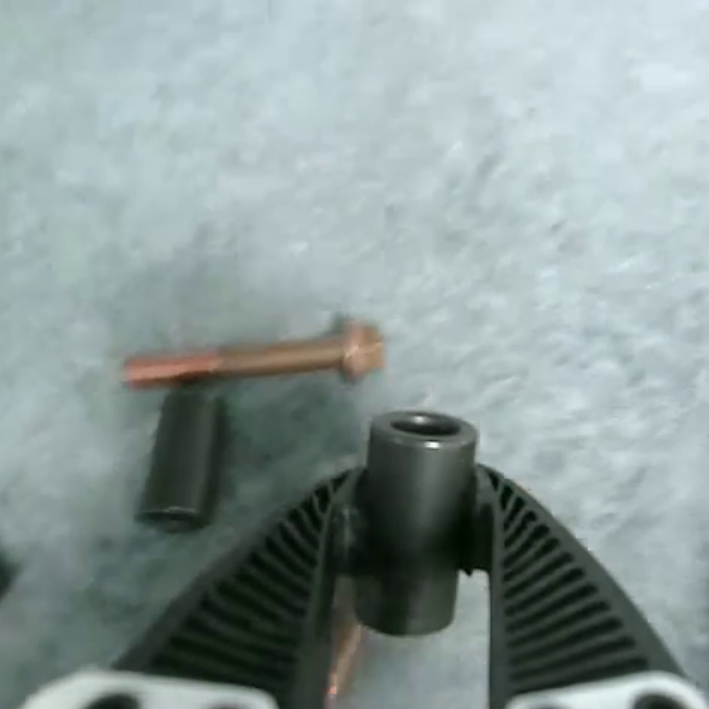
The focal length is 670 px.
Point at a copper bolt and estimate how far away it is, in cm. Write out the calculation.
Location: (353, 352)
Edges: (128, 357), (382, 348)
Size in the image = √((382 - 128)² + (357 - 348)²) = 254 px
Physical size ≈ 7.6 cm
Depth = focal length × physical size / size in the image = 670 × 7.6 / 254 = 20.0 cm
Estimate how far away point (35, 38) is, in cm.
27.7
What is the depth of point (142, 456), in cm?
18.7
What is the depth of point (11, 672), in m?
0.158
